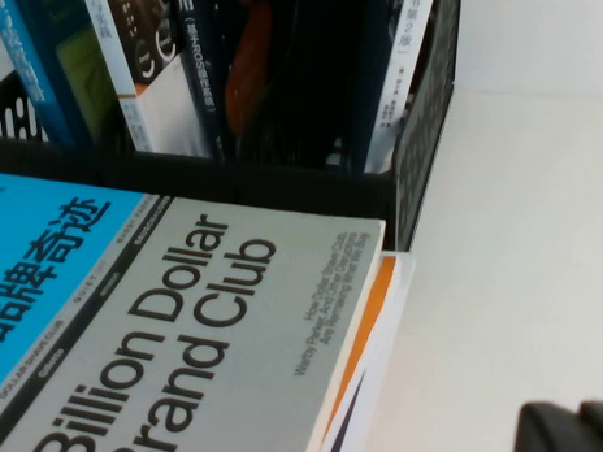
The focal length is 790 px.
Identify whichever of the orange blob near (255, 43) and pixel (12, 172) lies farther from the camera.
The orange blob near (255, 43), it's more distant.
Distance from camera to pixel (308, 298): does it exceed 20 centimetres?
yes
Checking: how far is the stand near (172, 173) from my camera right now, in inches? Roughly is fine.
I'd say 16 inches.
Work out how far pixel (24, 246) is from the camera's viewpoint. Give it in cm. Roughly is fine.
38 centimetres.
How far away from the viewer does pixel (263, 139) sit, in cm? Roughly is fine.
The camera is 44 centimetres from pixel (263, 139).
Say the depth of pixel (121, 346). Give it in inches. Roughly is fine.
Roughly 13 inches.
